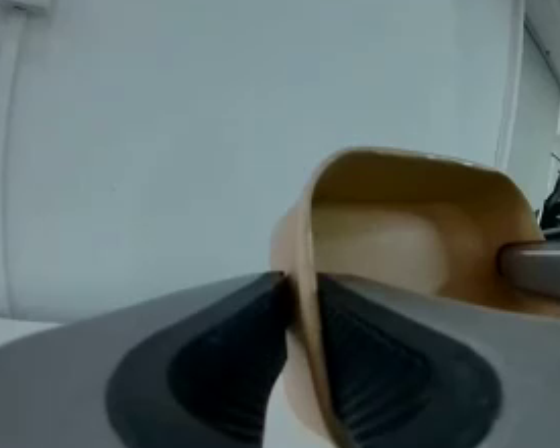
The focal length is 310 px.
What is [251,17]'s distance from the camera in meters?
0.448

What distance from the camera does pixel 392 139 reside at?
31.01 inches

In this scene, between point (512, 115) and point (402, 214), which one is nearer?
point (402, 214)

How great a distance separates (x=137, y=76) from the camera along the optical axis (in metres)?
0.399

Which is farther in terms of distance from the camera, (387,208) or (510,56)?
(510,56)

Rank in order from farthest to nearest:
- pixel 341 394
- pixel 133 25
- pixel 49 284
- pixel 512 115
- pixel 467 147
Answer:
pixel 512 115, pixel 467 147, pixel 49 284, pixel 133 25, pixel 341 394

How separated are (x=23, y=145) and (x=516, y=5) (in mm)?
2084

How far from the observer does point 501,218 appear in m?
0.167

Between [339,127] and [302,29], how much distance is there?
0.237 m

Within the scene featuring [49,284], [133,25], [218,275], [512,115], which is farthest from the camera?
[512,115]

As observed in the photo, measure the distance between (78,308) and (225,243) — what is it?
281 millimetres

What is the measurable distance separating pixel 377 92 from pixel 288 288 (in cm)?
71.5

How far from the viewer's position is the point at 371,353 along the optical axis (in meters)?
0.087

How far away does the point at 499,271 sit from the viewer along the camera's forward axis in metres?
0.172

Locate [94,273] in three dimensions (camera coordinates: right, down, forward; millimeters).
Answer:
(-299, 95, 482)

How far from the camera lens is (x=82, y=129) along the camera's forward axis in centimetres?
39.0

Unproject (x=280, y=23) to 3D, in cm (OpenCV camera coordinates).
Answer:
(-0.2, -36.6, 48.2)

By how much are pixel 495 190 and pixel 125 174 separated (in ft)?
1.551

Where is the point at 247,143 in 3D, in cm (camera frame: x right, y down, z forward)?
(-6.1, -14.4, 54.7)

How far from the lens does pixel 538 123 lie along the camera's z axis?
8.051ft

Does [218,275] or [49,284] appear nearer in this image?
[49,284]

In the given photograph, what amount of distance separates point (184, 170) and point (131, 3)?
0.280 m

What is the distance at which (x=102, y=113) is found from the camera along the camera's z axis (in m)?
0.396
